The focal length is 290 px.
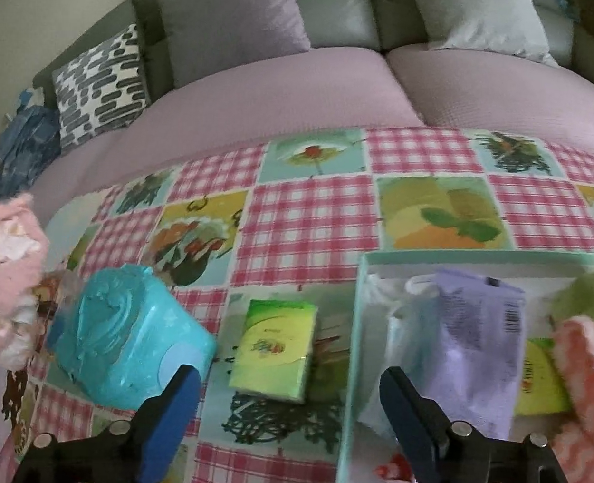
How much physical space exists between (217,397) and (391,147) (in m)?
0.295

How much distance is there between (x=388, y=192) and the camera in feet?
0.861

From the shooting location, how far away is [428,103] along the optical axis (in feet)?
1.386

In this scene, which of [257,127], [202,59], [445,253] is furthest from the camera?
[202,59]

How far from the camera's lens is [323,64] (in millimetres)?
567

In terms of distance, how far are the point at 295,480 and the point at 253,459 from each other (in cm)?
3.1

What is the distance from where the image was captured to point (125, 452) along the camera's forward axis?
0.052 m

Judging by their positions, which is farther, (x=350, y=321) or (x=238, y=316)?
(x=238, y=316)

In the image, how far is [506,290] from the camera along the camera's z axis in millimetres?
135

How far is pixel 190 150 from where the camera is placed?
0.437 meters

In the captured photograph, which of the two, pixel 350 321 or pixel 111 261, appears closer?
pixel 350 321

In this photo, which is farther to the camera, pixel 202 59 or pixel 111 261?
pixel 202 59

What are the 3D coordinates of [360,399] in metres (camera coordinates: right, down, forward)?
(0.035, 0.083, 0.137)

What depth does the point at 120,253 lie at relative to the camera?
30.6cm

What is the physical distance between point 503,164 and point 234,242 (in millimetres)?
298

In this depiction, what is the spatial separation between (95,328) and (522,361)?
0.232 metres

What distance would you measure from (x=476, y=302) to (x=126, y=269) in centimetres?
20.8

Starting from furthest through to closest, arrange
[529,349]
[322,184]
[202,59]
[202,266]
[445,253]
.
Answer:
[202,59] > [322,184] > [202,266] > [445,253] > [529,349]

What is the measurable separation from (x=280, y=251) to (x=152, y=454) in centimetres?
19.9

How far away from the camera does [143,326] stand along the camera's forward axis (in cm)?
13.1

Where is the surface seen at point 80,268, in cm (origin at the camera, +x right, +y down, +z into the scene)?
(-29.5, 2.3, 31.8)

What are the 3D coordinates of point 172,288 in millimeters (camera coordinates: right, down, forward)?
(-116, 41, 252)

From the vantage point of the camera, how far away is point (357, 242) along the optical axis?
233mm
